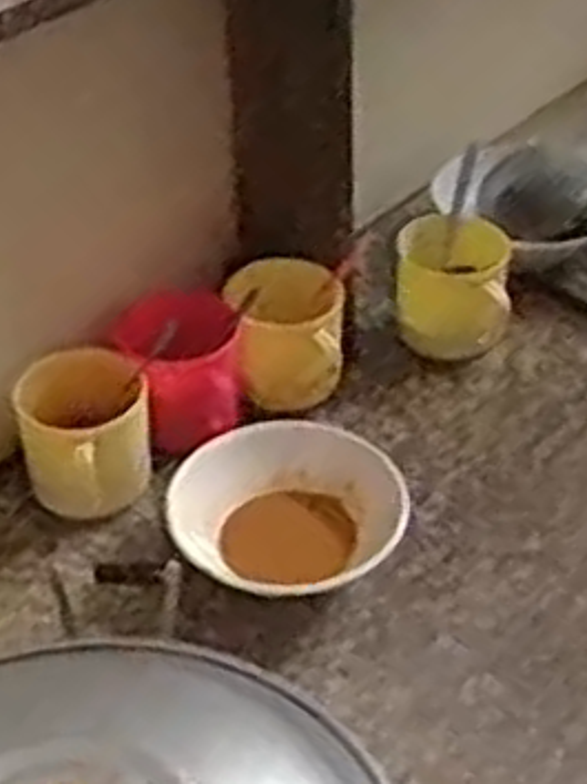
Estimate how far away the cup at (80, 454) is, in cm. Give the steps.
Endpoints: (80, 346), (80, 521)
Actual size ≈ 13.0 cm
Apparent size = 521 − 346 = 175 px
Focal length ≈ 1400 px
Depth = focal length × actual size ÷ apparent size = 1400 × 13.0 ÷ 175 = 104.0 cm
